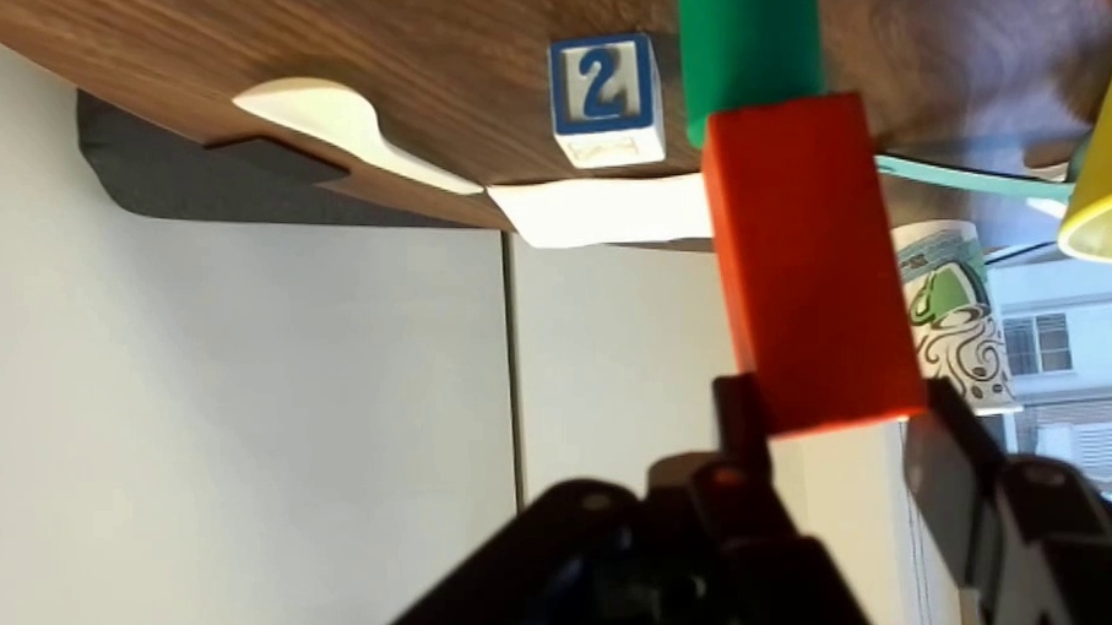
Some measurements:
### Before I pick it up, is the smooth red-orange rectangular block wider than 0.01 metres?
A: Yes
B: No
A

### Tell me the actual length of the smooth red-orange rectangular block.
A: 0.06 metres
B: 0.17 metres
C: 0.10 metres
A

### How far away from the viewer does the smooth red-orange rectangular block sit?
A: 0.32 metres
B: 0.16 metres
B

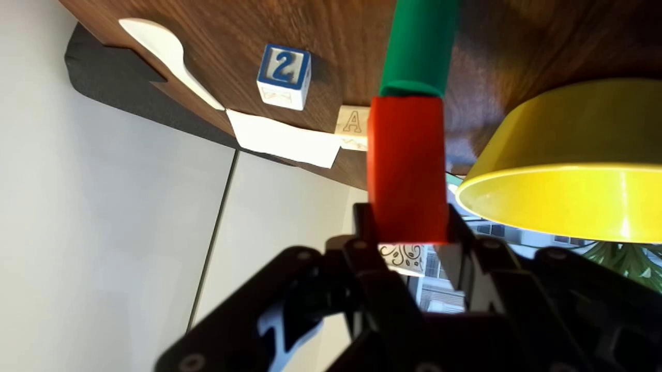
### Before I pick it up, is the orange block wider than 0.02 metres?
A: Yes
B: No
A

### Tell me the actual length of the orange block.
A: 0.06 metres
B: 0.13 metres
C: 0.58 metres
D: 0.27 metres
A

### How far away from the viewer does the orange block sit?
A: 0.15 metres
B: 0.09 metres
A

